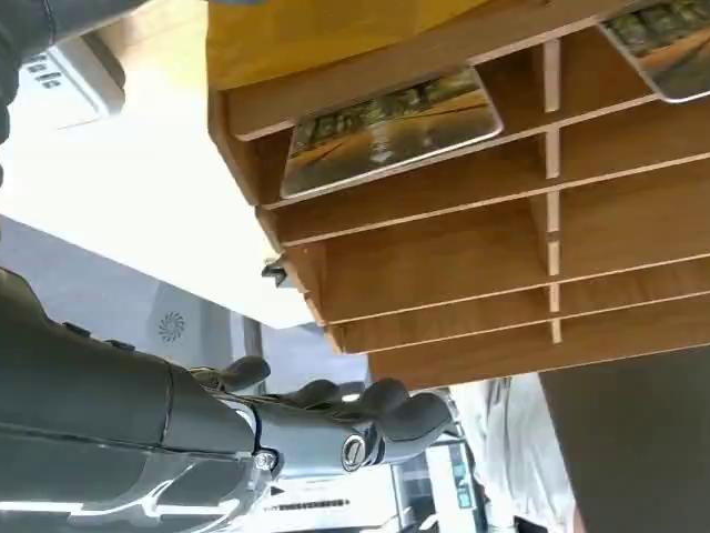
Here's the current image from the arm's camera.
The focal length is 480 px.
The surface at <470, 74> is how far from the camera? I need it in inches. Around 5 inches.
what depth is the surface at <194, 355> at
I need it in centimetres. I'd estimate 138 centimetres.
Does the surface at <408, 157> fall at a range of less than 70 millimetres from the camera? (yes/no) No.
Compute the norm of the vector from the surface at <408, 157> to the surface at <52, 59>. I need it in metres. Somewhere around 0.13 metres.
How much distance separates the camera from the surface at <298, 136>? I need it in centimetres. The surface at <298, 136> sits about 14 centimetres away.
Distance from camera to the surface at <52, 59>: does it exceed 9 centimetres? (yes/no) Yes.
